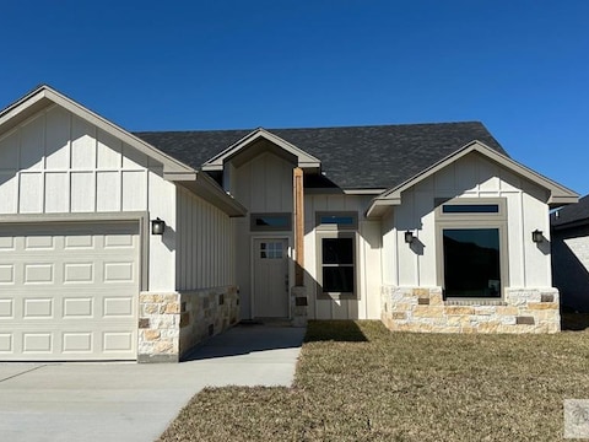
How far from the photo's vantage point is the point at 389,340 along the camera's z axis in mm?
9830

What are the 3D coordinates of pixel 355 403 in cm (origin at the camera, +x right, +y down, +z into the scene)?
(61, 186, 553)

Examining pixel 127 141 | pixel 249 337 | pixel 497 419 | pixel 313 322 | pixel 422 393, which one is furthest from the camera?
pixel 313 322

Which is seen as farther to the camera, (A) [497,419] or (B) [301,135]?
(B) [301,135]

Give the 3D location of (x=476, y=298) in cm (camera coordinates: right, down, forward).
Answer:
(367, 157, 1110)

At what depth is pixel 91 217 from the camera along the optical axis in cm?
800

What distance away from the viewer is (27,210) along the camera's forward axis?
8.02 meters

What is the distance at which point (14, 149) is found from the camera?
805 centimetres

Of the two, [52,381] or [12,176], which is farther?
[12,176]

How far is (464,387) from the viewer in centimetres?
626

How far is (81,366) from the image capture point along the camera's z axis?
7.70m

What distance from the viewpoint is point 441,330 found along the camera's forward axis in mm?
10991

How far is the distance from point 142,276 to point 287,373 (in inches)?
104

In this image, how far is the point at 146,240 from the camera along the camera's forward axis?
7.97 m

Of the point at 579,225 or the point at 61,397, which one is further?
the point at 579,225

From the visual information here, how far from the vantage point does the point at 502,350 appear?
8887 millimetres

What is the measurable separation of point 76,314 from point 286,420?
456 centimetres

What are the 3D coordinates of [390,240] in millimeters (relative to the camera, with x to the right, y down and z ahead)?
(2045, 405, 11619)

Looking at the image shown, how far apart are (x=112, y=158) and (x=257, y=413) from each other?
15.3ft

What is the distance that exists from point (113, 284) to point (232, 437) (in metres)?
4.36

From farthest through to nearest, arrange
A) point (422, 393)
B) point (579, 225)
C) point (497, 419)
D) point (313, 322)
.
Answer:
point (579, 225) > point (313, 322) > point (422, 393) > point (497, 419)

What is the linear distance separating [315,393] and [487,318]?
627 cm

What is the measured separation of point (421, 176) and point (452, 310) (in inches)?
109
